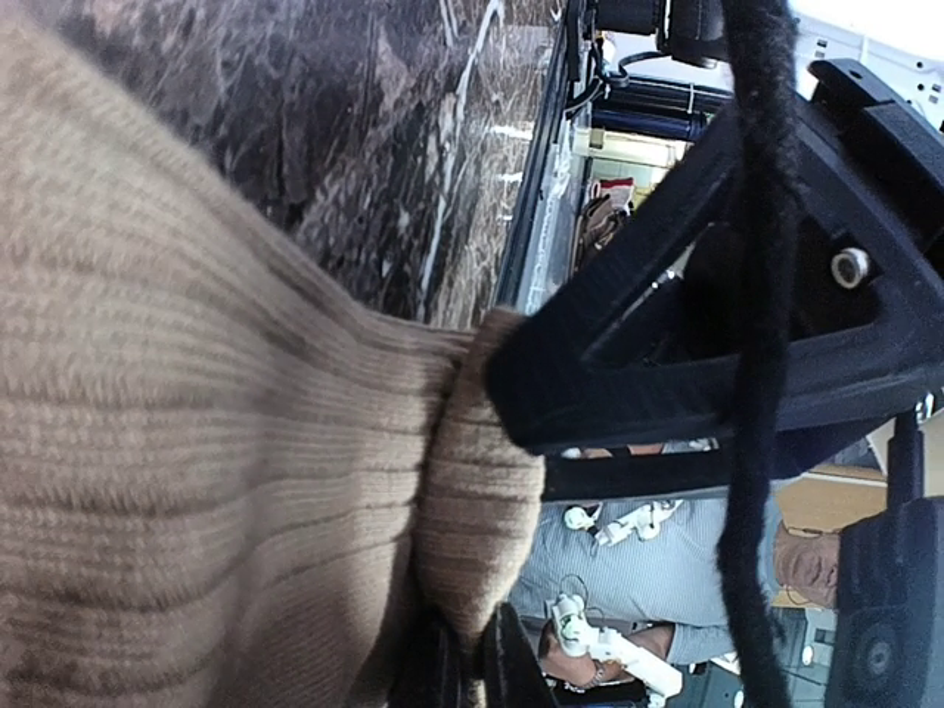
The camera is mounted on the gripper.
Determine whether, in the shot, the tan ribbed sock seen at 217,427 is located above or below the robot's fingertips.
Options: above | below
above
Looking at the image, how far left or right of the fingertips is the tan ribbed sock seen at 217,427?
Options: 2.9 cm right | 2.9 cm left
2.9 cm left
